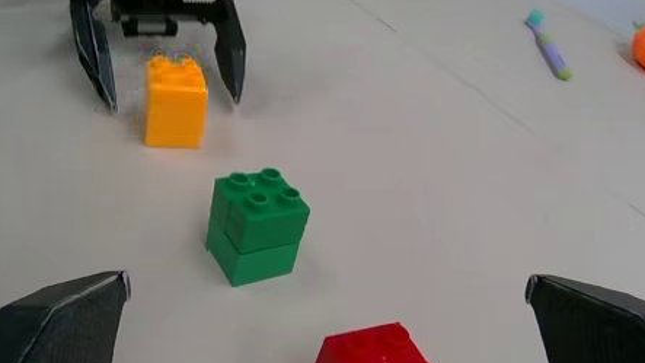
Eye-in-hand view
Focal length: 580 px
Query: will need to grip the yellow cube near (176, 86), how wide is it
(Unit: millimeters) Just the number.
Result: 31
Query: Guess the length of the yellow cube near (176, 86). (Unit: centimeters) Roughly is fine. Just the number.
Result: 5
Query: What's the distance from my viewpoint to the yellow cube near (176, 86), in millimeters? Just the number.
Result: 294
